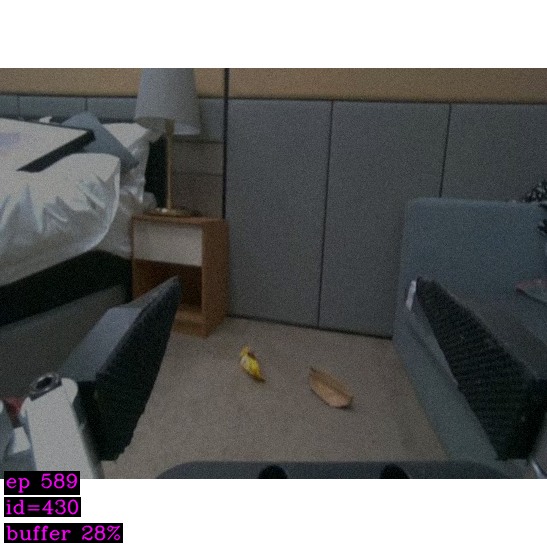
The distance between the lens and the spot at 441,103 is 124cm.
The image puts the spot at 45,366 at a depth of 90cm.
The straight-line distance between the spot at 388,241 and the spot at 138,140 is 127cm.
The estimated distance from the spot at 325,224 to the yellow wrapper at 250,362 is 67cm.
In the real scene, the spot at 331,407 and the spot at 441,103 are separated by 113cm, point to point.
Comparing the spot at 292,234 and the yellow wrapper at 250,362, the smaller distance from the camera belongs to the yellow wrapper at 250,362.
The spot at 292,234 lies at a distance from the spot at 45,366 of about 107cm.
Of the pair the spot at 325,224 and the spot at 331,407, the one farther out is the spot at 325,224.
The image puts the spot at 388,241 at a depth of 136cm.
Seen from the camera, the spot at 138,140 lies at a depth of 134cm.
